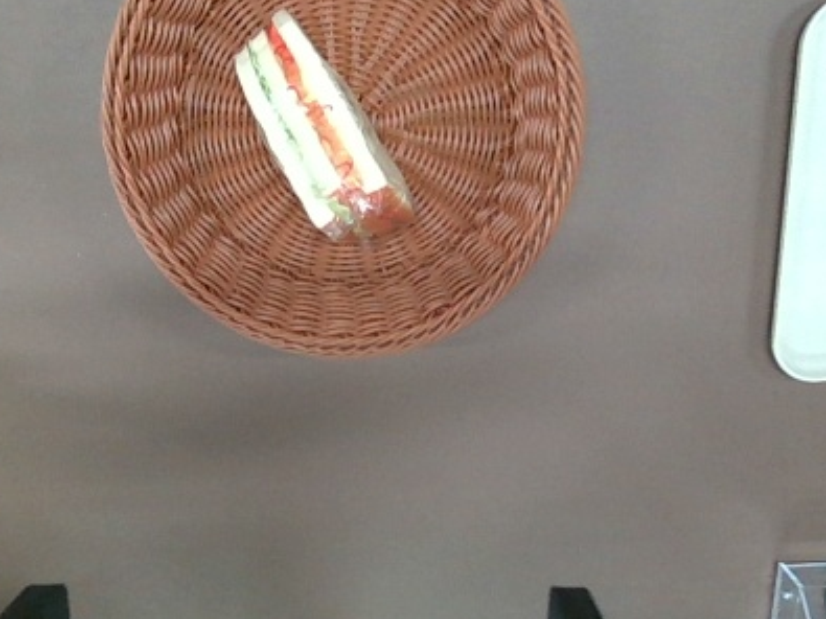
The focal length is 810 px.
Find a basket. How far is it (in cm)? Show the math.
Pixel: (182, 203)
Opposite edges: (103, 106), (584, 106)
Apparent size = 584 - 103 = 481 px
Real size: about 28.9 cm
Distance = focal length * real size / apparent size = 810 * 28.9 / 481 = 48.7 cm
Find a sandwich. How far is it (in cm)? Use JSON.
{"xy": [325, 130], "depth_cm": 44.6}
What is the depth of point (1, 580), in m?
0.657
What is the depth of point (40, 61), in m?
0.531
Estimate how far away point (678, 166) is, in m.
0.550
